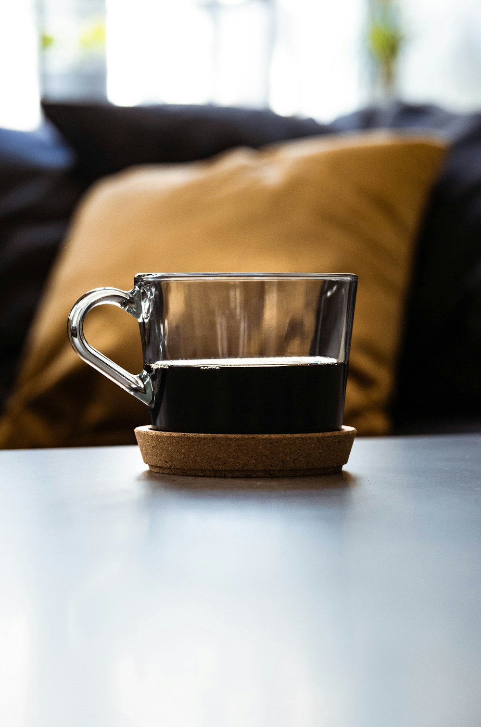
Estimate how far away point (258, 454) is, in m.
0.60
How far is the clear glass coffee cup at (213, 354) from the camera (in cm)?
60.9
